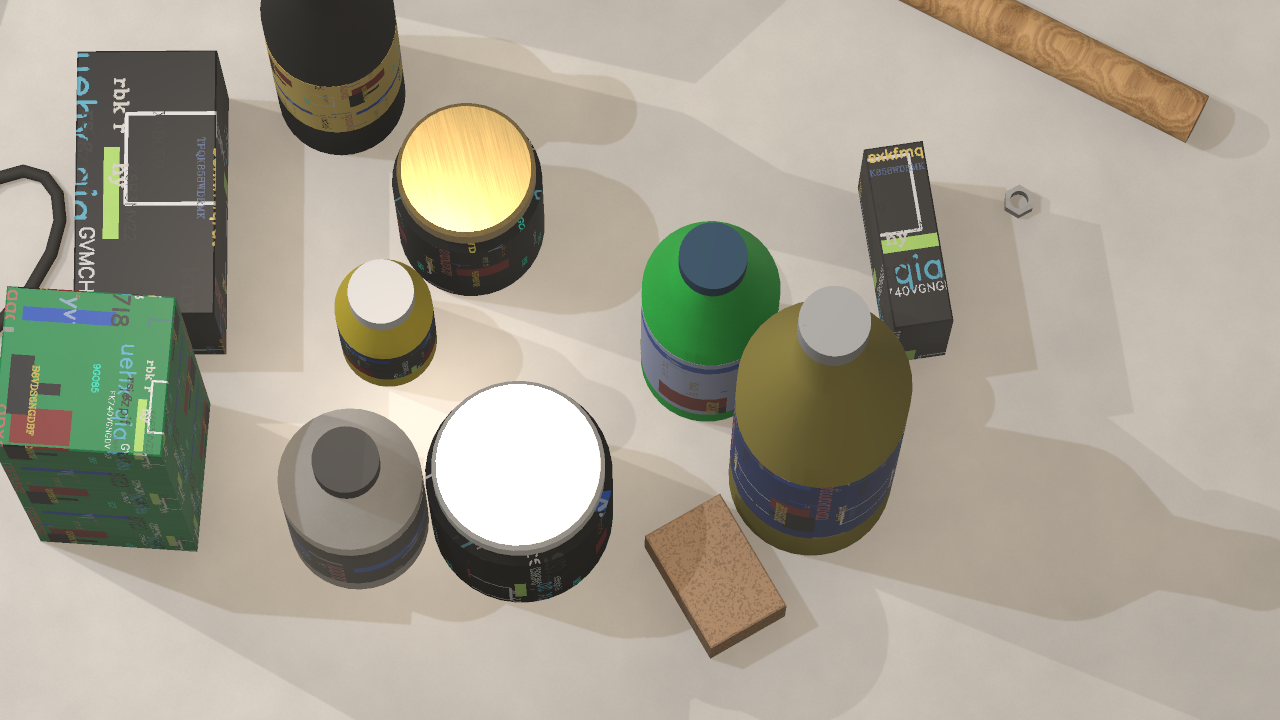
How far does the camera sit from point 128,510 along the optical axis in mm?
2463

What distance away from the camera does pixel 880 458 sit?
2.386 metres

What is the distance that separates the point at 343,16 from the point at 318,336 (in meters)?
0.203

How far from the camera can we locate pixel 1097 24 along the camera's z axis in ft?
8.553

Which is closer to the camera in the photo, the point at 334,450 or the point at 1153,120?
the point at 334,450

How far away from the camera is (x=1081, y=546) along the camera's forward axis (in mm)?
2548

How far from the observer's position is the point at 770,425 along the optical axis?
2356 millimetres

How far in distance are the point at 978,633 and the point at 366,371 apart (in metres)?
0.308

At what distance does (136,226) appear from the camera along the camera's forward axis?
2500mm

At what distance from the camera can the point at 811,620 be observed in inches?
100.00

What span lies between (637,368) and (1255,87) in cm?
32.3

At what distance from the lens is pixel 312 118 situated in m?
2.536

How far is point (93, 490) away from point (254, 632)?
14.6 centimetres

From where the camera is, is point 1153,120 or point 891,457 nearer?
point 891,457

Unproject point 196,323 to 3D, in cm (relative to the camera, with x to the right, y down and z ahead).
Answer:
(-20.2, -1.7, 250.8)

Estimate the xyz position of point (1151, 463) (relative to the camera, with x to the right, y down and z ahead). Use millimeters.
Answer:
(238, 48, 2558)

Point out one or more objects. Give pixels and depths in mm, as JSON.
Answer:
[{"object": "jar", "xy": [520, 491], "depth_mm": 2439}]
